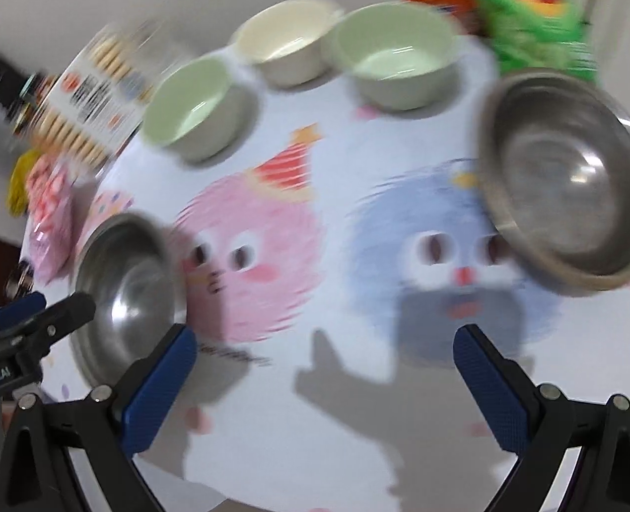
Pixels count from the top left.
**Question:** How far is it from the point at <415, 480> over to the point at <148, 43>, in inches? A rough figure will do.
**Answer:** Close to 19 inches.

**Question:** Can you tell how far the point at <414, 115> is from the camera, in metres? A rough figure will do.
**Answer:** Roughly 0.24 metres from the viewpoint.

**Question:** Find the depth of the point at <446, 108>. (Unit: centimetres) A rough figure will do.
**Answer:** I'd say 23 centimetres.

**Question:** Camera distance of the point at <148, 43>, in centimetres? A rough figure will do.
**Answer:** The camera is 23 centimetres from the point at <148, 43>.

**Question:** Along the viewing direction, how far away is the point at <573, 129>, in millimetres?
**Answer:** The point at <573, 129> sits about 175 millimetres away.

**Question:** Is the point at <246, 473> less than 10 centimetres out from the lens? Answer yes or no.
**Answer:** no

